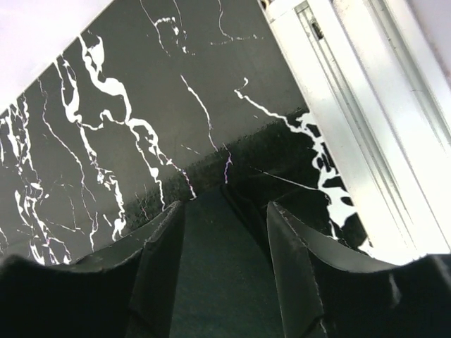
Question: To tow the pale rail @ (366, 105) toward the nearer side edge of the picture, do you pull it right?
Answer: Yes.

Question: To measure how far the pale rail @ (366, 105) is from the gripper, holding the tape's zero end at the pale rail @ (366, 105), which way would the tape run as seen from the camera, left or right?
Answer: Left.

